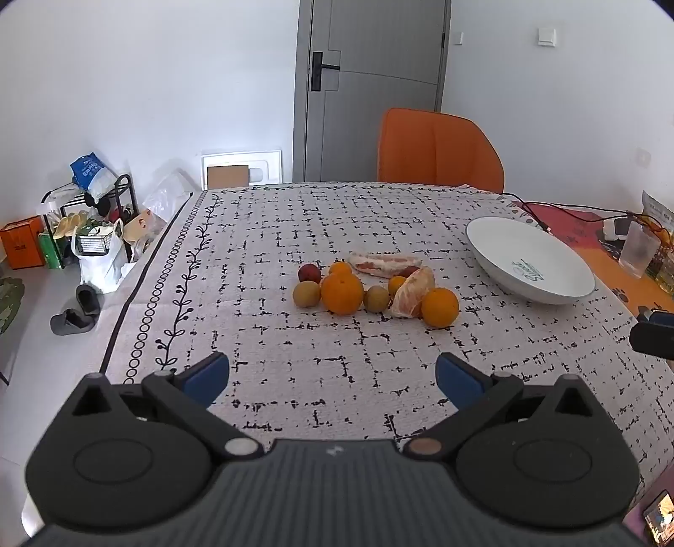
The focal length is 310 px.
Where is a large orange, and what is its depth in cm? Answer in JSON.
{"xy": [342, 291], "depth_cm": 28.5}
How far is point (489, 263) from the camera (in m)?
0.329
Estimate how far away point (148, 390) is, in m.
0.075
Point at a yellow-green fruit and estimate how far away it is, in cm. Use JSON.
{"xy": [307, 291], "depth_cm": 29.4}
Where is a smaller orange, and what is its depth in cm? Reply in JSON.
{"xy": [441, 302], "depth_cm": 27.7}
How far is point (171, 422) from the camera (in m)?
0.069
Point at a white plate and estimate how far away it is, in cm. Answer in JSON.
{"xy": [527, 261], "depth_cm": 40.4}
